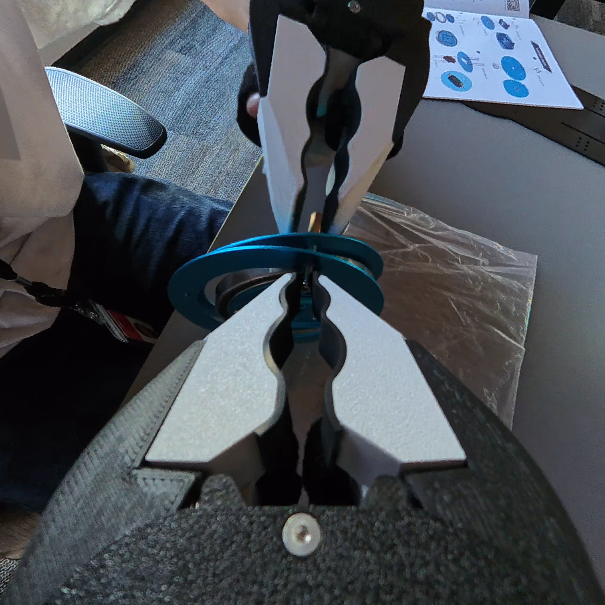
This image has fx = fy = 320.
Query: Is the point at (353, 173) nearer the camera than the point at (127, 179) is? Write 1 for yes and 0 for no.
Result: 1
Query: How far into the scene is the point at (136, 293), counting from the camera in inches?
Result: 18.5 inches
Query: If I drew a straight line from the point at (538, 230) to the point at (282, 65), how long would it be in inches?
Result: 11.7 inches
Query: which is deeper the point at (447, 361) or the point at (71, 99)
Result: the point at (71, 99)
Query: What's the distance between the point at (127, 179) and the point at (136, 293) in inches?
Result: 7.2 inches
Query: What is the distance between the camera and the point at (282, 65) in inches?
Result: 5.9 inches
